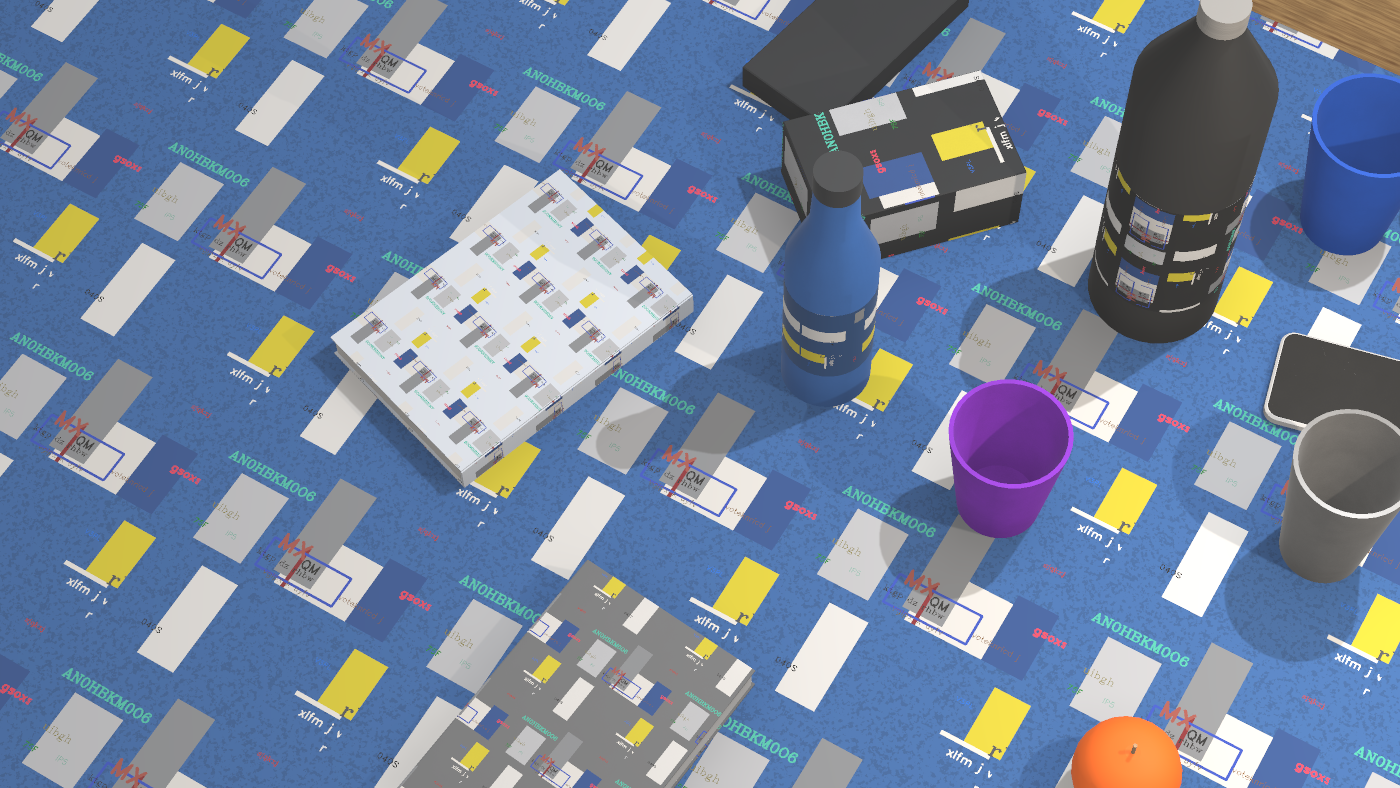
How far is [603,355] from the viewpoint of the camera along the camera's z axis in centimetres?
179.5

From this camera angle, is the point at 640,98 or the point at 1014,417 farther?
the point at 640,98

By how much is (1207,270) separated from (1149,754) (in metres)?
0.331

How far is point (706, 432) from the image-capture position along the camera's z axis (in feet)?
5.873

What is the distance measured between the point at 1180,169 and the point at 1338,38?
1.156 m

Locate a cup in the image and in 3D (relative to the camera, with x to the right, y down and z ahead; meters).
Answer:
[1007, 451], at (0.199, 0.037, 1.758)

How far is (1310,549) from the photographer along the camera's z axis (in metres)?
1.692

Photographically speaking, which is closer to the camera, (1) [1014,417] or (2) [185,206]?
(1) [1014,417]

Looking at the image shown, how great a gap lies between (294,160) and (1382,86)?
74.3 centimetres

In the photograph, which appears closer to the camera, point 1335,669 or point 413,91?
point 1335,669

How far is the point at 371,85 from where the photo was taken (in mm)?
1932

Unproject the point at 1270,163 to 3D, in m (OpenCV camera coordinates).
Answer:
(0.397, -0.160, 1.893)

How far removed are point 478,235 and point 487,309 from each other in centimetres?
5.9

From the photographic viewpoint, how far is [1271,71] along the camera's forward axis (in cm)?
163.1

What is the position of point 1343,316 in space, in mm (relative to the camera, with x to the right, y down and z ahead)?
(433, -52, 1831)

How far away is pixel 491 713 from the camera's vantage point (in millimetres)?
1669

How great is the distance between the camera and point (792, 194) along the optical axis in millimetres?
1873

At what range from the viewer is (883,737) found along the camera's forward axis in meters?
1.682
